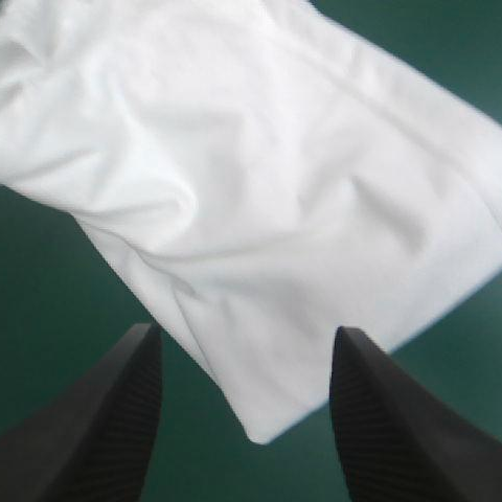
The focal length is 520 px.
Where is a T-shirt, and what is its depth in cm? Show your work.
Pixel: (252, 200)
Endpoints: (127, 285), (351, 32)
Apparent size = sqrt((351 - 127)^2 + (285 - 32)^2) = 338 px
Real size: about 17.2 cm
Distance from the camera = focal length * real size / apparent size = 520 * 17.2 / 338 = 26.5 cm
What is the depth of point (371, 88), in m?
0.246
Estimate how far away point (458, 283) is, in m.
0.224
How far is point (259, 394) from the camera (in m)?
0.241
